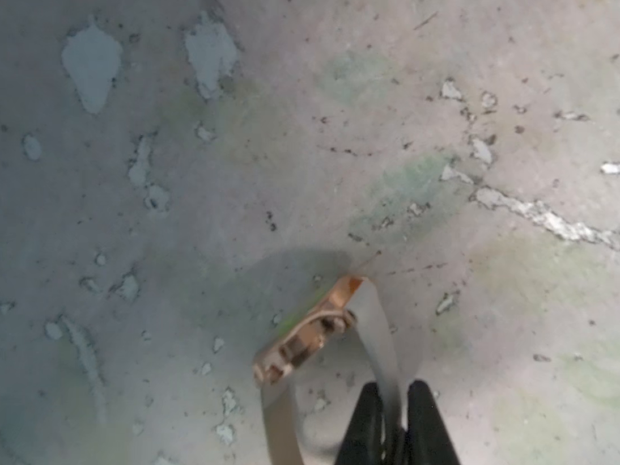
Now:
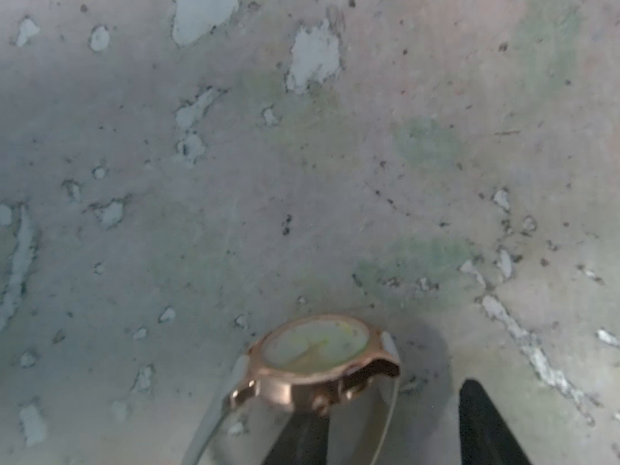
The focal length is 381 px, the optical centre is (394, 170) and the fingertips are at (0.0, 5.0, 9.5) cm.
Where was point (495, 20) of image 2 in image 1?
out of view
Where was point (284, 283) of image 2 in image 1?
[294, 271]
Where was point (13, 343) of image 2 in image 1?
[120, 421]
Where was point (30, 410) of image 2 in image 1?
[161, 462]
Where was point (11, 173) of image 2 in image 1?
[38, 296]
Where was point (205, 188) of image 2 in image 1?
[188, 227]
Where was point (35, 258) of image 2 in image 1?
[96, 351]
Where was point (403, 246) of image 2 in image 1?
[380, 185]
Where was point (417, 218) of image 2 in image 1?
[380, 153]
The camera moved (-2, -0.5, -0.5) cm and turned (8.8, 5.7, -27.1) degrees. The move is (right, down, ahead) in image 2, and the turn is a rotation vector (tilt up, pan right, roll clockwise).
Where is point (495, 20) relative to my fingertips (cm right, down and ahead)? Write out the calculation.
Same point in image 1: out of view, so can't triangulate
Depth ≈ 10.0 cm
Right of the camera ≈ 2.7 cm
Down from the camera ≈ -3.7 cm
Offset = (right, down, depth) − fingertips = (2.7, -3.7, 10.0) − (0.0, 5.0, 9.5) = (2.7, -8.7, 0.5) cm
Between the fingers? no
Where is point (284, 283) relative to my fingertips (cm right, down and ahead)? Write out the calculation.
Same point in image 1: (294, 271)
Lens distortion: small
Corrected for the turn = (294, 271) rotated by (-8.8, -5.7, 27.1) degrees = (195, 268)
Parallax in x = 195 − 284 = -89 px
Pixels from centre = 195 − 394 = -199 px
Depth = (focal length × move right − pixels from centre × move ahead) ÷ parallax = (381 × (-2) − (-199) × (-0.5)) ÷ (-89) = (-762 − 99.5) ÷ (-89) = -861.5 ÷ (-89) = 9.7 cm
Right of the camera ≈ -2.8 cm
Down from the camera ≈ 2.7 cm
Offset = (right, down, depth) − fingertips = (-2.8, 2.7, 9.7) − (0.0, 5.0, 9.5) = (-2.8, -2.3, 0.2) cm
Between the fingers? no
